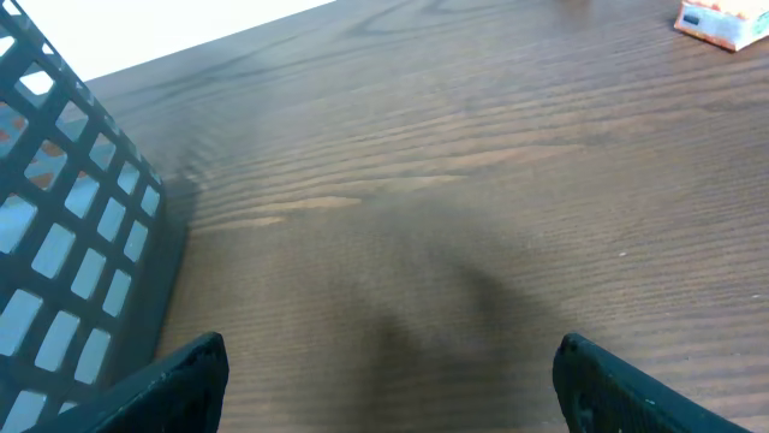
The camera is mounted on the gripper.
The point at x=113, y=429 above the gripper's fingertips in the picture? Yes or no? No
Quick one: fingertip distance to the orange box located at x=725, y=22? 350 mm
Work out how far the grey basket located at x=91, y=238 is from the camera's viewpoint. 207 mm
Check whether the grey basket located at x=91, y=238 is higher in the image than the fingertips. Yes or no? Yes
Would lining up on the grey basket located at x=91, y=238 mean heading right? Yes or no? No
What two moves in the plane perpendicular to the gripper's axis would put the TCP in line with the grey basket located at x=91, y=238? Left 157 mm / down 29 mm
